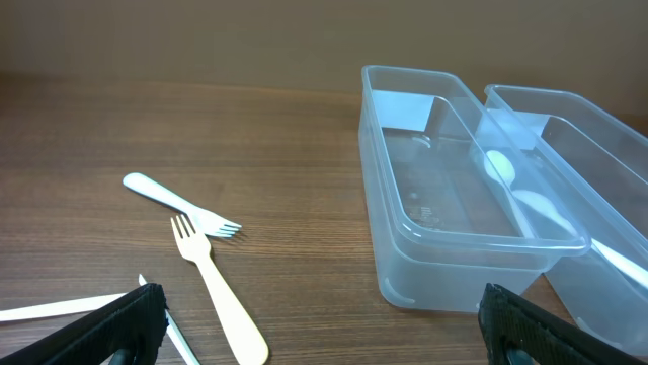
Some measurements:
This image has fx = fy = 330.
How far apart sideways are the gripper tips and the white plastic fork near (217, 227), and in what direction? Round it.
10 cm left, approximately.
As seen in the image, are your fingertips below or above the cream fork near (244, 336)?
The fingertips appear above the cream fork near (244, 336) in the image.
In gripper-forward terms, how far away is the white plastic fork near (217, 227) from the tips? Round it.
Around 20 cm to go.
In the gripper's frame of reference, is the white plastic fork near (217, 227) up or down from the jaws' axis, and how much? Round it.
Go 11 cm down.
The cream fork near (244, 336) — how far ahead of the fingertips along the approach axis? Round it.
10 cm in the pointing direction.
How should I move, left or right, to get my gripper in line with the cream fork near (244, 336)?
Hmm, left.
